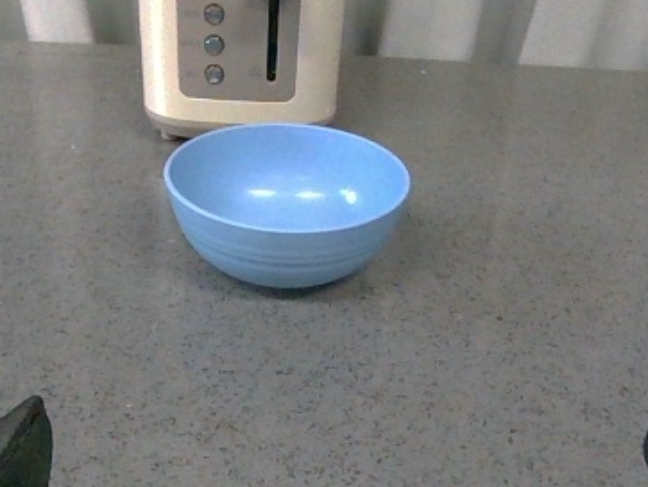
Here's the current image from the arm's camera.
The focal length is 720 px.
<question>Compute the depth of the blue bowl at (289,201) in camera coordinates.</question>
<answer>45.5cm</answer>
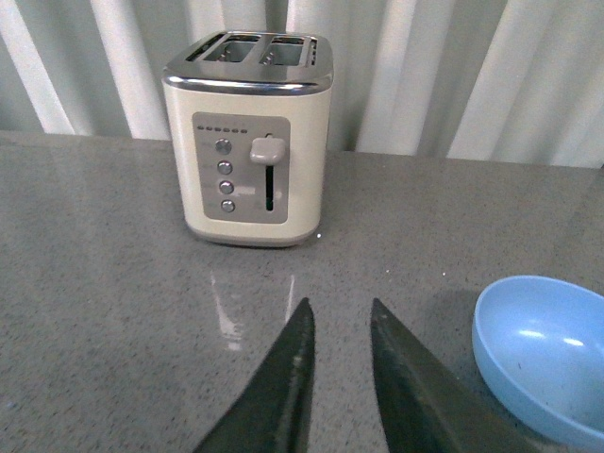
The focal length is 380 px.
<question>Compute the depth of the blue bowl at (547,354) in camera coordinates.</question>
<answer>30.9cm</answer>
